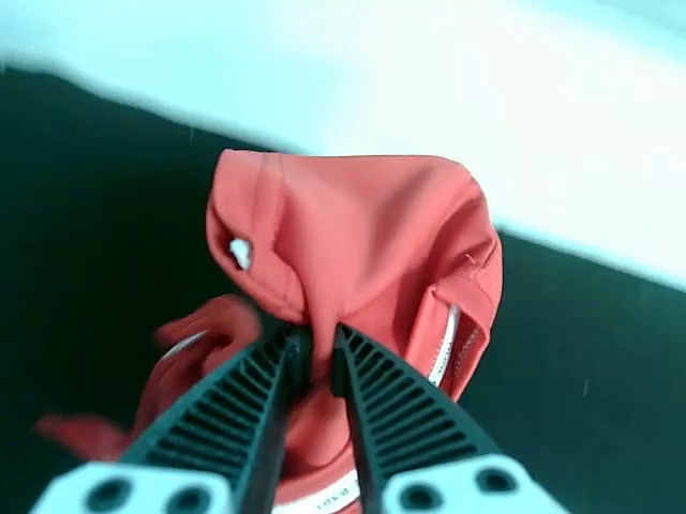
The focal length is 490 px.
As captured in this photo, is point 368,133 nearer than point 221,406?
No

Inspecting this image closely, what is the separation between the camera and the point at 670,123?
0.467 m

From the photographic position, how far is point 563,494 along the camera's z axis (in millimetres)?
372

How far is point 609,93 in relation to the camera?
46.4 centimetres

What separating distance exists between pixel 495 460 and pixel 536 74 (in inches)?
18.38

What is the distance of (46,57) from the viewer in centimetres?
51.3

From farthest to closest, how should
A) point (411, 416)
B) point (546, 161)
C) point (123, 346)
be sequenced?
1. point (546, 161)
2. point (123, 346)
3. point (411, 416)

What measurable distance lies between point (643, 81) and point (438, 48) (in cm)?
19.4

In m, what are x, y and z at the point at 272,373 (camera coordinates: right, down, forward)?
(-0.015, 0.029, 0.114)

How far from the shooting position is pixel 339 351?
126 mm

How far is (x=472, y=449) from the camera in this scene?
0.279ft

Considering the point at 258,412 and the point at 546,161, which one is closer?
the point at 258,412

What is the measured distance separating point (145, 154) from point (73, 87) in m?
0.119

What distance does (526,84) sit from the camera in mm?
470

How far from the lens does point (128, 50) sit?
502mm

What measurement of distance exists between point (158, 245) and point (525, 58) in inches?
14.95

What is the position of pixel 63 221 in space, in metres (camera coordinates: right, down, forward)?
(-0.236, -0.025, 0.423)
